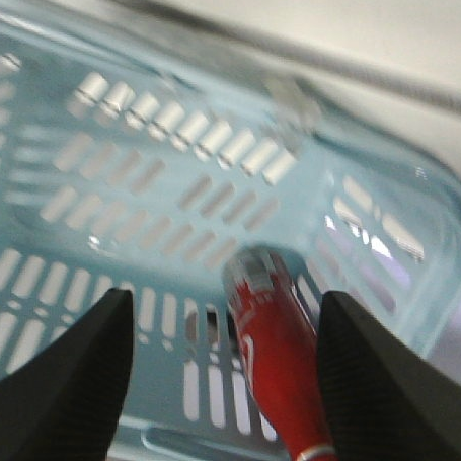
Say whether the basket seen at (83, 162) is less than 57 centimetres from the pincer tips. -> yes
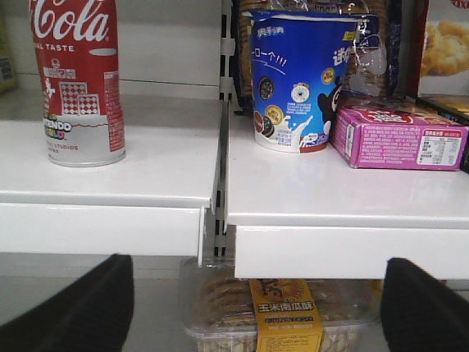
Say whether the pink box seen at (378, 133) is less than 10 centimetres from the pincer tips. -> no
